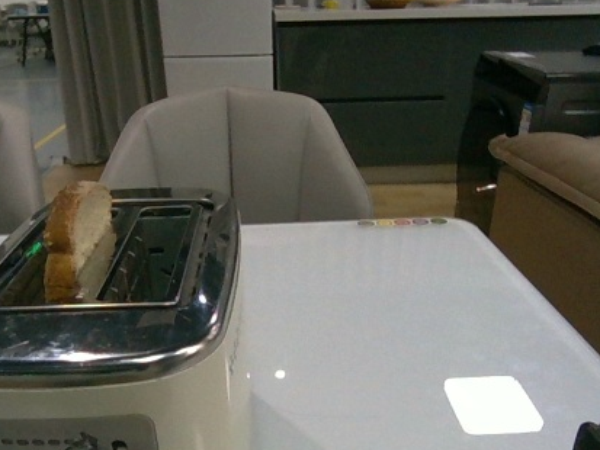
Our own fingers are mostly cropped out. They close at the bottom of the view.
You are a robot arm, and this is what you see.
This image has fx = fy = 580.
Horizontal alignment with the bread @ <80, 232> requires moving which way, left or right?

Left

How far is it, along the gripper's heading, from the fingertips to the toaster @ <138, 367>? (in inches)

Roughly 5.1 in

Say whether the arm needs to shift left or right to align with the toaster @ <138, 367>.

Left

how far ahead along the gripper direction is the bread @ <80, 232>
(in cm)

Roughly 22.8 cm

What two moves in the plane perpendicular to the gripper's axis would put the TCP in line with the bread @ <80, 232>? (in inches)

Left 4.4 in / down 2.1 in

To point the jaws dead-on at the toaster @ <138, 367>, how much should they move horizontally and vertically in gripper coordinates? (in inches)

Left 2.5 in / down 3.0 in

